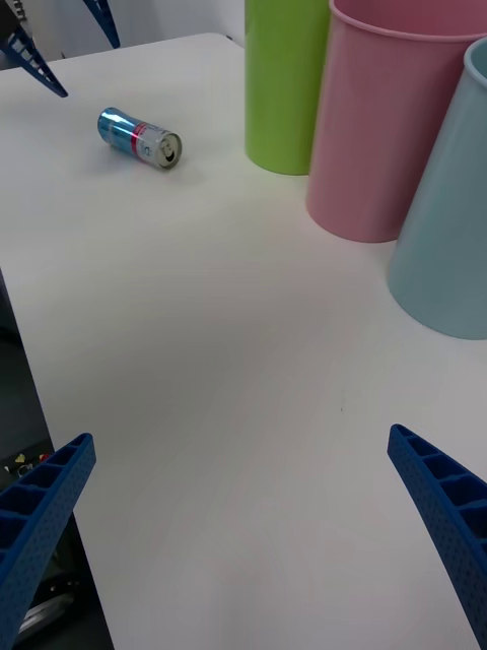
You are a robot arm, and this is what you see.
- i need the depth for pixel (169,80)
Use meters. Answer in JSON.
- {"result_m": 0.768}
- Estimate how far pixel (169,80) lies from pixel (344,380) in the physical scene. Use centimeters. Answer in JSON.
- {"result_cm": 70.1}
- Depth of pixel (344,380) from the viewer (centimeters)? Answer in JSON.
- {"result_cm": 37.1}
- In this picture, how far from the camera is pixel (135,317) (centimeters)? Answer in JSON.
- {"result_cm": 40.8}
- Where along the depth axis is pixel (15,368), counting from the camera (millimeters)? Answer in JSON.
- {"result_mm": 1359}
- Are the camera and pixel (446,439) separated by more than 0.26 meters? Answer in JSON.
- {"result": true}
